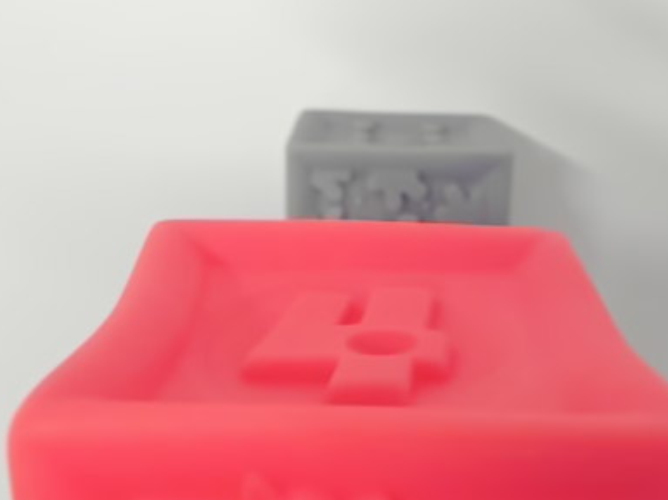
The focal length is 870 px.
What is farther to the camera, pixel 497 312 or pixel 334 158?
pixel 334 158

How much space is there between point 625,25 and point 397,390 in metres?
0.196

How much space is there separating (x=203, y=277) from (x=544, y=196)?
0.174 meters

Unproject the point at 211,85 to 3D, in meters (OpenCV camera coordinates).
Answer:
(-0.035, -0.047, 0.249)

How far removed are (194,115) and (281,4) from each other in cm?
4.0

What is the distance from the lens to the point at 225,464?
70mm

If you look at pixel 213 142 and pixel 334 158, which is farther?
pixel 213 142

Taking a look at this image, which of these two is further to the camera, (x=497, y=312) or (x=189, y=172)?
(x=189, y=172)

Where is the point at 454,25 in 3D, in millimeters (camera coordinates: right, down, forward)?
(33, -63, 242)

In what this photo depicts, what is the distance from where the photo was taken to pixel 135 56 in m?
0.248

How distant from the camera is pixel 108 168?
0.846 feet

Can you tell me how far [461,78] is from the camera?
0.807 feet

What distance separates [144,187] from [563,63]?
0.126 metres

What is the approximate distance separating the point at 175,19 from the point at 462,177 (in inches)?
3.77

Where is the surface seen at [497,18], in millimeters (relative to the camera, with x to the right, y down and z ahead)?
(45, -64, 241)

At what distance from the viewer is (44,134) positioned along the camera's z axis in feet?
0.839

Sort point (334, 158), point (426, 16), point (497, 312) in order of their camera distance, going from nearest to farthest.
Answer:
point (497, 312), point (334, 158), point (426, 16)

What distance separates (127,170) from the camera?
25.8 cm

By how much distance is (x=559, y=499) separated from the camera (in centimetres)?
7.0

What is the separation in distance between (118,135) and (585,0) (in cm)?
13.7

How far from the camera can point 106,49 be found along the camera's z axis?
0.813 feet

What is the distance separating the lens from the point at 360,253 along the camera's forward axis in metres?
0.103

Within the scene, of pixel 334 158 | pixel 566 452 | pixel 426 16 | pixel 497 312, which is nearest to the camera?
pixel 566 452
